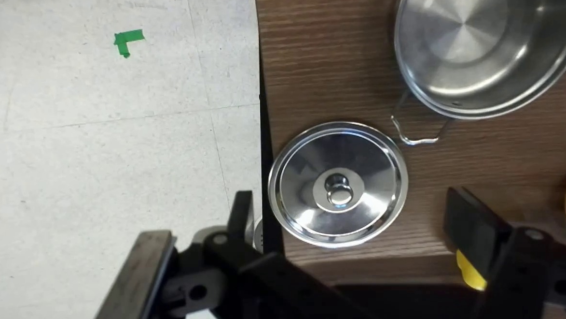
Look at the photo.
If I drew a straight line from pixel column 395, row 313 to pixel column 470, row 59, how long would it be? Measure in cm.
18.3 cm
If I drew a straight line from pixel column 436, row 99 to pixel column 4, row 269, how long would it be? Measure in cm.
145.4 cm
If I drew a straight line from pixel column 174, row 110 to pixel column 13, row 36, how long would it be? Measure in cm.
42.9 cm
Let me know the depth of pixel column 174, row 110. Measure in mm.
960 mm
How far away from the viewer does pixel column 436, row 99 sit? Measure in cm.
20.4 cm
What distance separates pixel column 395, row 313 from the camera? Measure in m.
0.084 m
